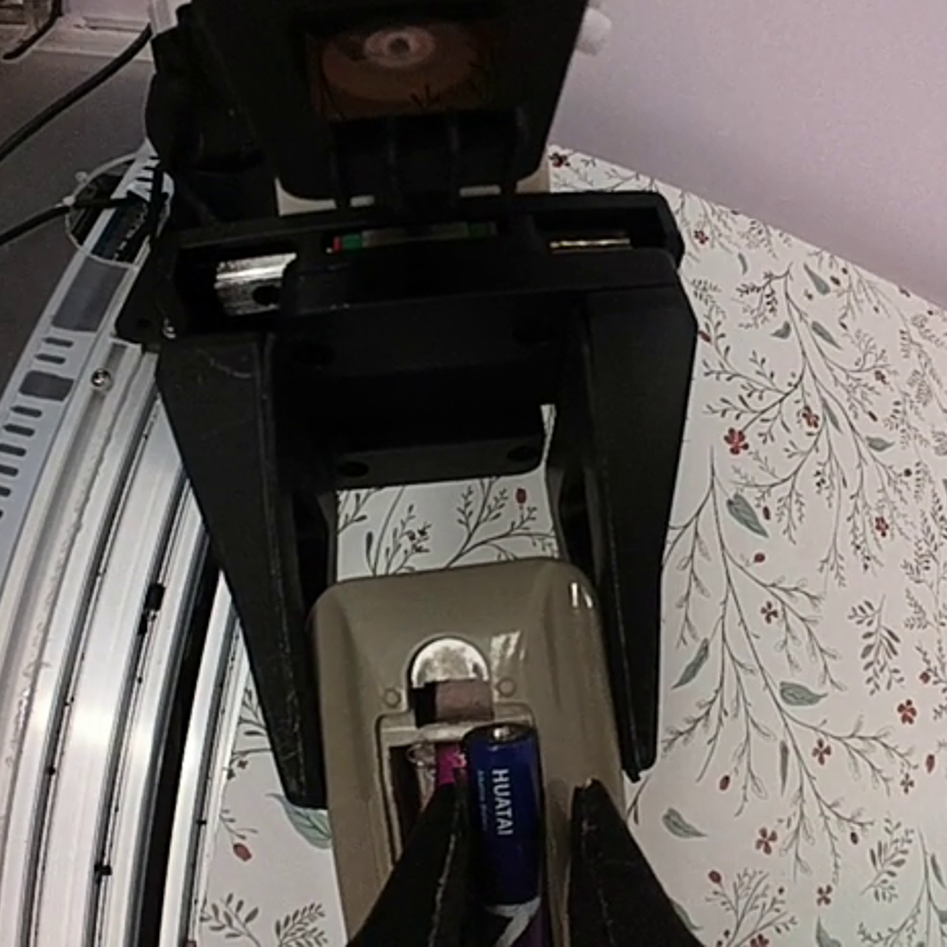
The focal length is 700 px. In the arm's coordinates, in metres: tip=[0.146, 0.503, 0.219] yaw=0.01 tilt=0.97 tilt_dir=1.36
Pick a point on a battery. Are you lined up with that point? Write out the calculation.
Battery: at (502, 757)
Going straight down, the gripper lands at: (369, 799)
Error right in the picture ~ -0.005 m (as if seen from straight overhead; perspective puts the point's pixel right of the landing spot)
Error up in the picture ~ 0.007 m
Picture right, in the arm's axes = (cos(yaw), sin(yaw)) = (cos(0.01), sin(0.01)) = (1.000, 0.010)
Picture up, in the arm's axes = (-sin(yaw), cos(yaw)) = (-0.010, 1.000)
Move = error right * picture right + error up * picture up = -0.005 * (1.000, 0.010) + 0.007 * (-0.010, 1.000) = (-0.005, 0.007) m
Goal = tip + move = (0.146, 0.503) + (-0.005, 0.007) = (0.141, 0.510) m
Distance to move = sqrt((-0.005)**2 + 0.007**2) = 0.009 m
Lined up (within 0.02 m)? 0.009 < 0.02, so yes
